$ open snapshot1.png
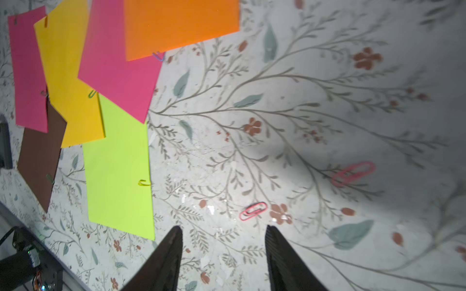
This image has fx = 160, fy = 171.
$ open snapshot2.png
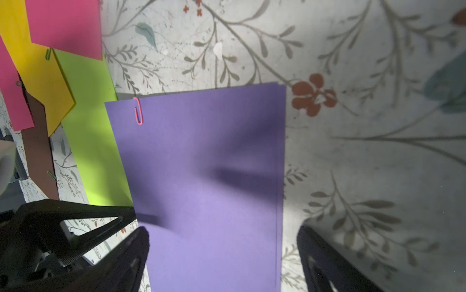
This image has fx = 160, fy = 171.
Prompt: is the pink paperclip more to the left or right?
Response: Left

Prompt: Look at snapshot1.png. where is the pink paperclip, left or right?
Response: Right

